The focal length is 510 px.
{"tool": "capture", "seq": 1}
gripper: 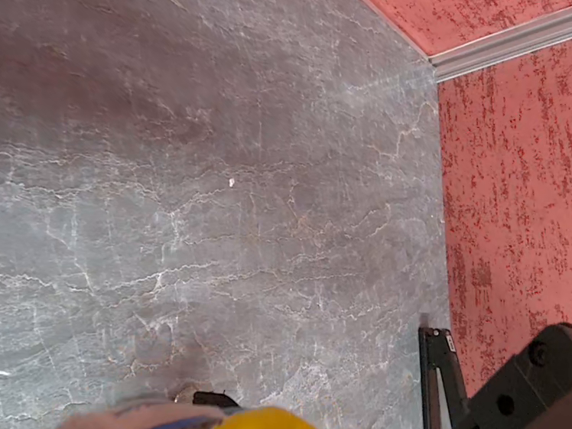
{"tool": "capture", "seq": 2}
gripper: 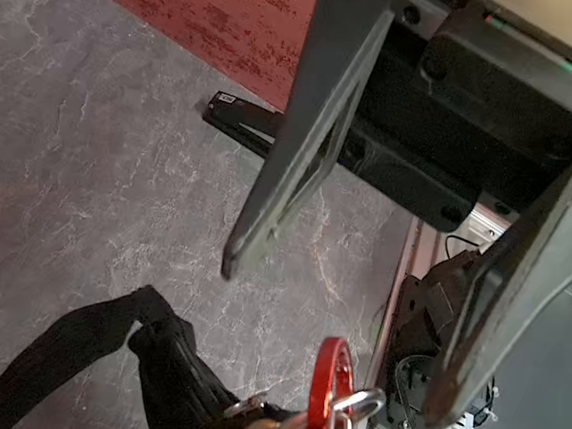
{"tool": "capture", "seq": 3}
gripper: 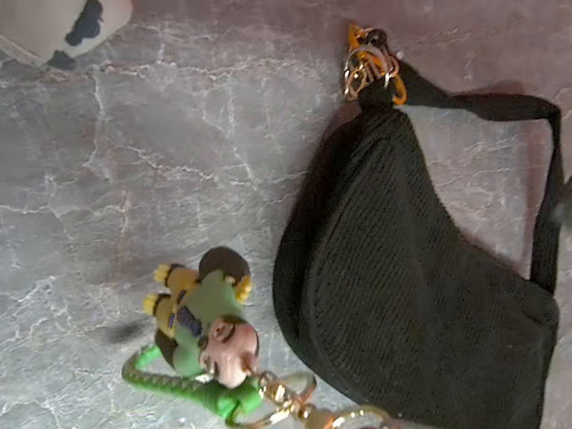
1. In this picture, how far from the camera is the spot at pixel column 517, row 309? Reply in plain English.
The spot at pixel column 517, row 309 has a depth from the camera of 16.1 inches.
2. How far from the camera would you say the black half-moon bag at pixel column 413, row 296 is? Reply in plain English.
The black half-moon bag at pixel column 413, row 296 appears at a camera distance of 13.0 inches.
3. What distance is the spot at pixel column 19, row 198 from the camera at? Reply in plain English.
The spot at pixel column 19, row 198 sits 8.8 inches from the camera.
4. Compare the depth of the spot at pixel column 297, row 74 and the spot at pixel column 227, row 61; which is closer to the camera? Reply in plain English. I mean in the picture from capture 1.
Between the spot at pixel column 297, row 74 and the spot at pixel column 227, row 61, the one closer to the camera is the spot at pixel column 227, row 61.
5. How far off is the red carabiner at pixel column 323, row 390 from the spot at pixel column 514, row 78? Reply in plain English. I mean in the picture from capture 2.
As the crow flies, the spot at pixel column 514, row 78 to the red carabiner at pixel column 323, row 390 is 3.7 inches.
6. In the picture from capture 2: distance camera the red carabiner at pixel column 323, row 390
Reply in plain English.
The distance between the camera and the red carabiner at pixel column 323, row 390 comes out to 3.8 inches.
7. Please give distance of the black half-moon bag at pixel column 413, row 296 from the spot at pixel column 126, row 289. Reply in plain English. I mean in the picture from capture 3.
The straight-line distance between the black half-moon bag at pixel column 413, row 296 and the spot at pixel column 126, row 289 is 7.0 inches.
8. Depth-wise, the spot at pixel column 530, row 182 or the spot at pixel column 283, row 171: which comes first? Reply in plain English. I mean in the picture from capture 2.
Between the spot at pixel column 283, row 171 and the spot at pixel column 530, row 182, the nearer to the camera turns out to be the spot at pixel column 283, row 171.
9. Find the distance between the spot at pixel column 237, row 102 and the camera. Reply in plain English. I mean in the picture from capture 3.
Judging by eye, the spot at pixel column 237, row 102 is 11.3 inches from the camera.
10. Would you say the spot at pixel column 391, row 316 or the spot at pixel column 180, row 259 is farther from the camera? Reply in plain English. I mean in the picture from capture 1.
Out of the spot at pixel column 391, row 316 and the spot at pixel column 180, row 259, the one further from the camera is the spot at pixel column 391, row 316.
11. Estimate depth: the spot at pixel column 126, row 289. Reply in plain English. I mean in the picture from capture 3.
The distance between the camera and the spot at pixel column 126, row 289 comes out to 9.8 inches.
